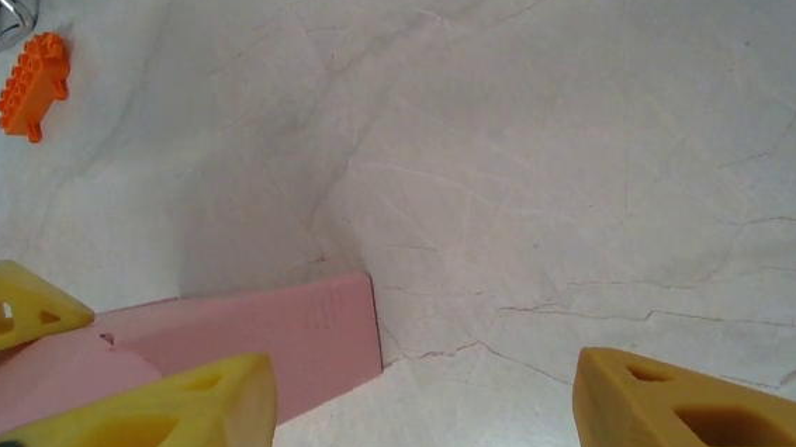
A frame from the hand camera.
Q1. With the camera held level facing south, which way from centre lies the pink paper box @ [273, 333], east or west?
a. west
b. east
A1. b

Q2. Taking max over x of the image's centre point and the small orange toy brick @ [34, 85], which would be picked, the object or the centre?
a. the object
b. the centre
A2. b

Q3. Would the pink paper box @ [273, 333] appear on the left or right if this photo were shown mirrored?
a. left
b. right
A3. b

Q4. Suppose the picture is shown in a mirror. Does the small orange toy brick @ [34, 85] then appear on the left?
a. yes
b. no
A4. b

